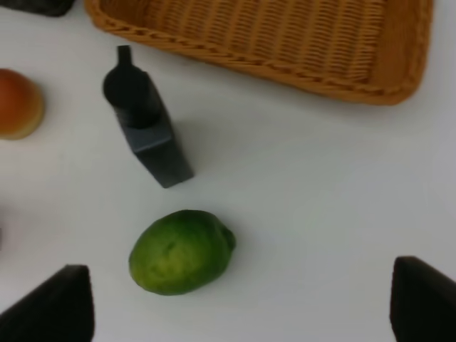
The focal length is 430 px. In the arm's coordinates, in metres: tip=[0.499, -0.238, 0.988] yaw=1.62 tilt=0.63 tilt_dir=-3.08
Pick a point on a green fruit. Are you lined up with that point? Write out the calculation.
Green fruit: pixel (181, 251)
Spot straight below the gripper: (236, 277)
Offset right in the picture ~ -0.041 m
Offset up in the picture ~ 0.020 m
Picture right, in the arm's axes = (cos(yaw), sin(yaw)) = (cos(1.62), sin(1.62)) = (-0.049, 0.999)
Picture up, in the arm's axes = (-sin(yaw), cos(yaw)) = (-0.999, -0.049)
Move = offset right * picture right + offset up * picture up = -0.041 * (-0.049, 0.999) + 0.020 * (-0.999, -0.049) = (-0.018, -0.042) m
Target = tip + move = (0.499, -0.238) + (-0.018, -0.042) = (0.481, -0.280) m
Distance to move = sqrt((-0.018)**2 + (-0.042)**2) = 0.046 m
Lined up (within 0.02 m)? 0.046 >= 0.02, so no
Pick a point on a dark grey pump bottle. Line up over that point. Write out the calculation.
Dark grey pump bottle: pixel (142, 120)
Spot straight below the gripper: (236, 277)
Offset right in the picture ~ -0.062 m
Offset up in the picture ~ 0.102 m
Picture right, in the arm's axes = (cos(yaw), sin(yaw)) = (cos(1.62), sin(1.62)) = (-0.049, 0.999)
Picture up, in the arm's axes = (-sin(yaw), cos(yaw)) = (-0.999, -0.049)
Move = offset right * picture right + offset up * picture up = -0.062 * (-0.049, 0.999) + 0.102 * (-0.999, -0.049) = (-0.099, -0.067) m
Target = tip + move = (0.499, -0.238) + (-0.099, -0.067) = (0.400, -0.305) m
Distance to move = sqrt((-0.099)**2 + (-0.067)**2) = 0.120 m
Lined up before moving (within 0.02 m)? 0.120 >= 0.02, so no
